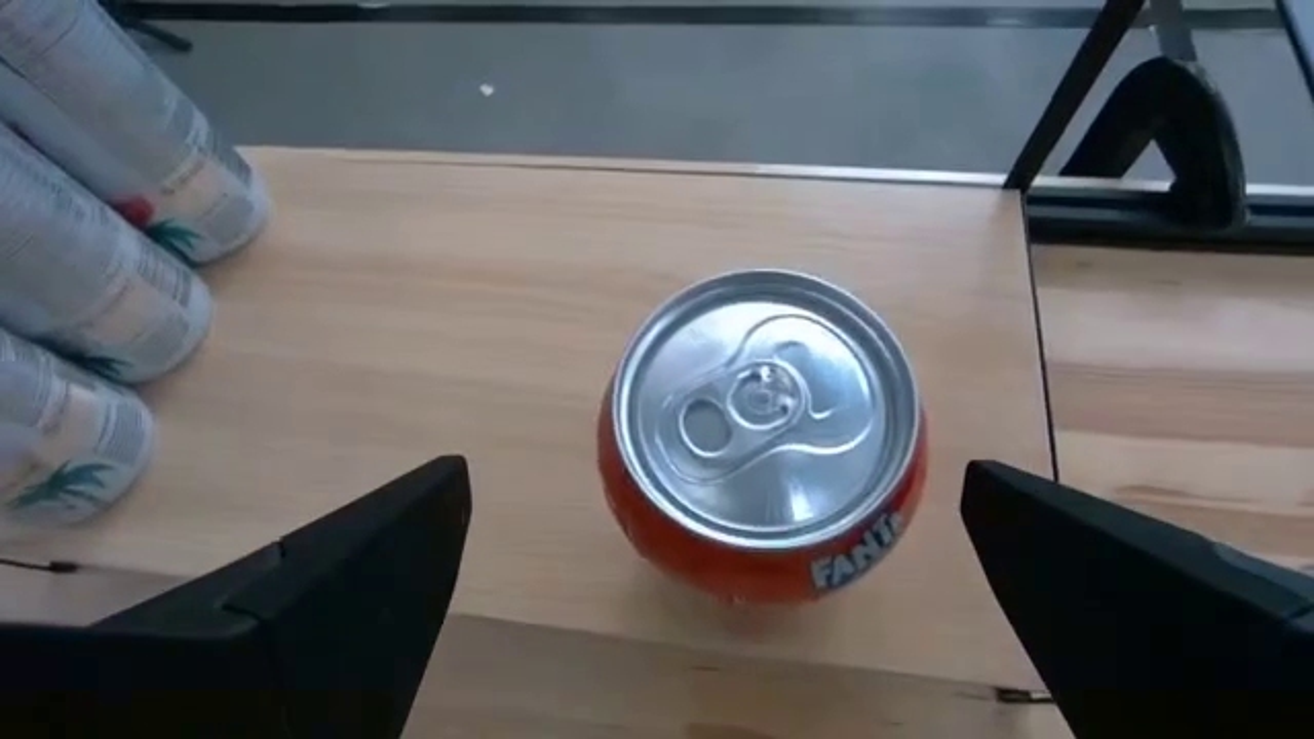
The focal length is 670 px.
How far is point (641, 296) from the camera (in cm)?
27.3
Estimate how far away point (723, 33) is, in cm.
162.0
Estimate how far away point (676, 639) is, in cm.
21.6
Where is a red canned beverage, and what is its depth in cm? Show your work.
Position in the image: (764, 421)
Edge pixels: (761, 271), (761, 600)
Size in the image = 600 - 271 = 329 px
Actual size: about 7.8 cm
Distance = focal length * actual size / size in the image = 670 * 7.8 / 329 = 15.9 cm
